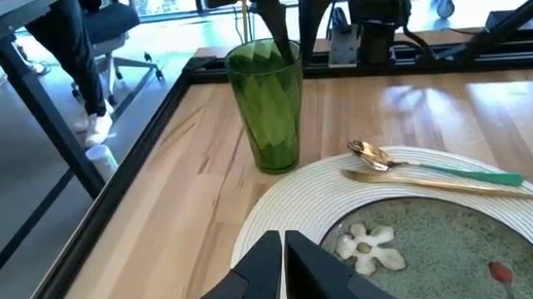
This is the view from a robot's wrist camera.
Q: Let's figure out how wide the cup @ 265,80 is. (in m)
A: approximately 0.072 m
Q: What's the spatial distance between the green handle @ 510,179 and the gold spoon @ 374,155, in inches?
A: approximately 6.2 in
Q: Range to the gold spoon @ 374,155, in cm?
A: approximately 42.6 cm
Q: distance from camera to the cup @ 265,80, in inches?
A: approximately 14.0 in
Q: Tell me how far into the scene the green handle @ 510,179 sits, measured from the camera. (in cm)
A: approximately 38.8 cm
